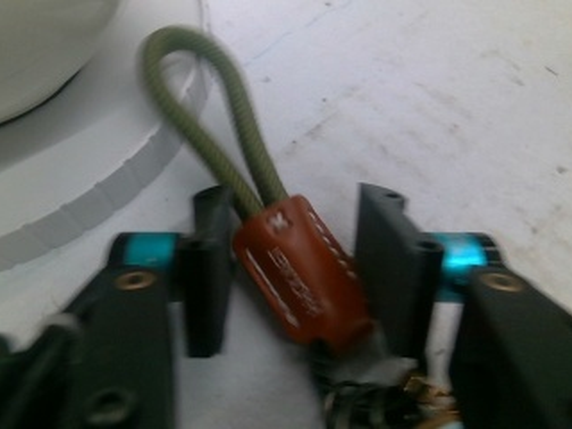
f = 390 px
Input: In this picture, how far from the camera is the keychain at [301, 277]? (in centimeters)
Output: Roughly 9.7cm.
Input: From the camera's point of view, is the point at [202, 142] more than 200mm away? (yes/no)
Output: No.
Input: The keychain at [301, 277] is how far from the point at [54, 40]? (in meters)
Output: approx 0.078m
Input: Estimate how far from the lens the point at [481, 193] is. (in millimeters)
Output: Depth: 125mm.
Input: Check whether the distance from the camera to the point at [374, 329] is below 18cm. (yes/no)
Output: Yes.
